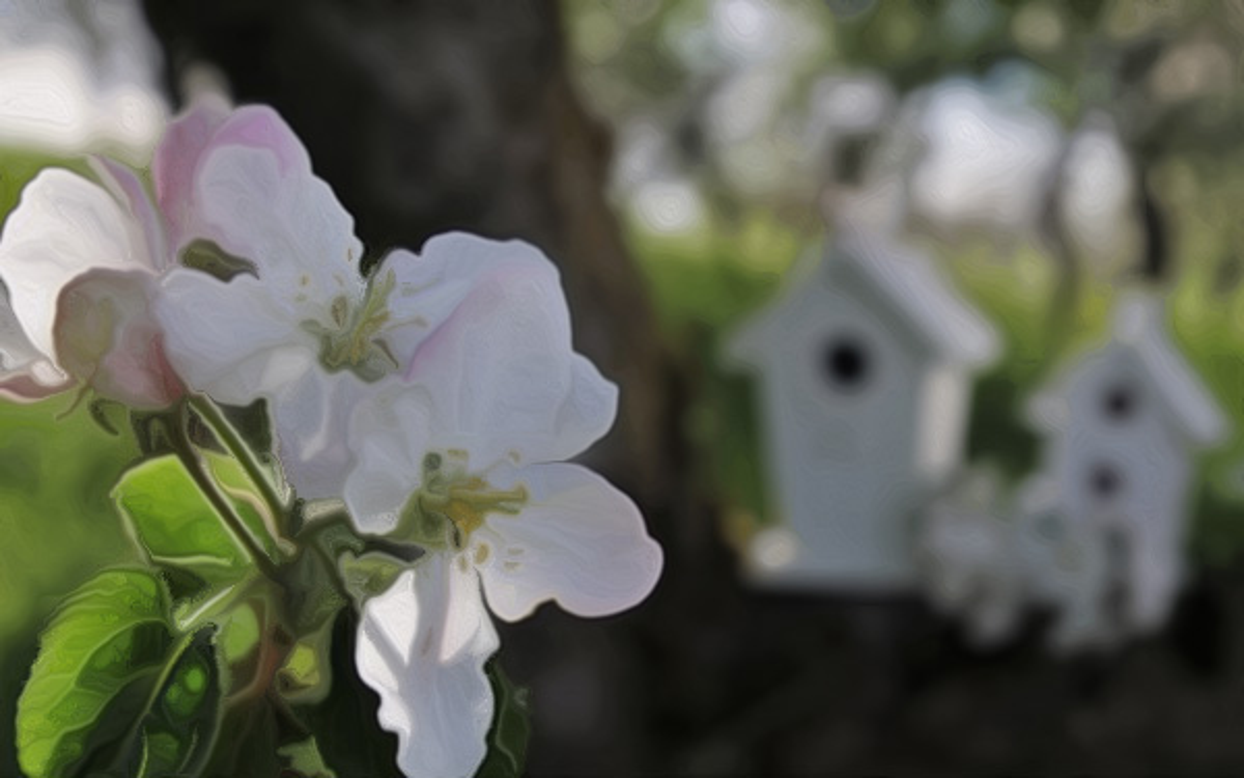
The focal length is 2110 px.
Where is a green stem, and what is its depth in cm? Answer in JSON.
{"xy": [218, 496], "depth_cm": 24.2}
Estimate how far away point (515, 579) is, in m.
0.246
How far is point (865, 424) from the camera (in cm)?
107.9
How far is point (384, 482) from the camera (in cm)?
23.0
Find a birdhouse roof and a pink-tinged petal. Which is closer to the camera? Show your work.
Birdhouse roof: pixel (890, 287), depth ≈ 104.2 cm
Pink-tinged petal: pixel (498, 353), depth ≈ 23.1 cm
Compare the depths: 23.1 < 104.2
Closer to the camera: pink-tinged petal
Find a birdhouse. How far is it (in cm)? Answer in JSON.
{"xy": [857, 409], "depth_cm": 108.2}
